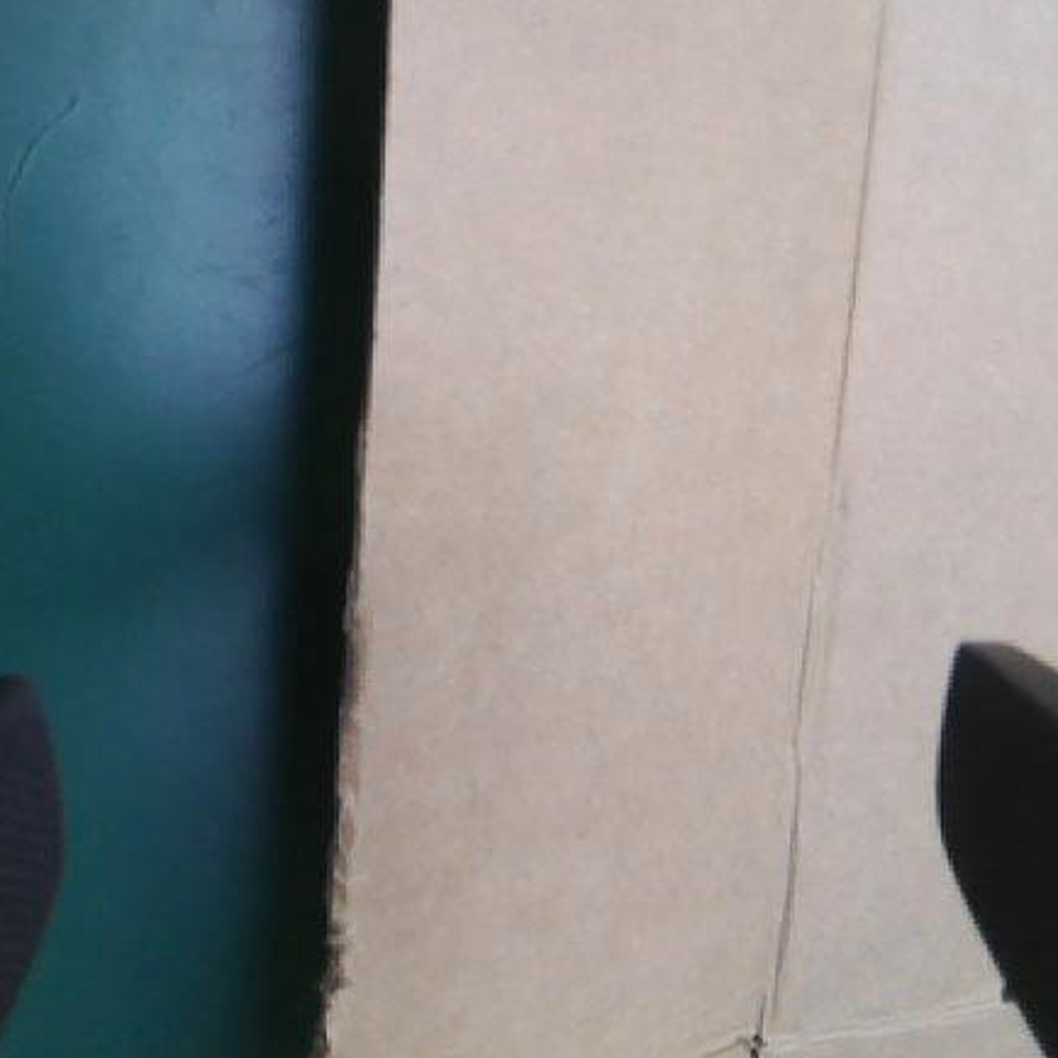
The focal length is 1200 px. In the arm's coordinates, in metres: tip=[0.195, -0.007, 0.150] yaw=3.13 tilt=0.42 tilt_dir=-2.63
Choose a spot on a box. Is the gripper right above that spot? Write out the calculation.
Box: at (688, 396)
Spot straight below the gripper: (314, 561)
Error right in the image ≈ 0.067 m
Error up in the image ≈ 0.022 m
Image right, in the arm's axes = (cos(yaw), sin(yaw)) = (cos(3.13), sin(3.13)) = (-1.000, 0.012)
Image up, in the arm's axes = (-sin(yaw), cos(yaw)) = (-0.012, -1.000)
Move = error right · image right + error up · image up = 0.067 · (-1.000, 0.012) + 0.022 · (-0.012, -1.000) = (-0.067, -0.021) m
Goal = tip + move = (0.195, -0.007) + (-0.067, -0.021) = (0.128, -0.028) m
Distance to move = √((-0.067)² + (-0.021)²) = 0.070 m
Lined up (within 0.02 m)? 0.070 ≥ 0.02, so no
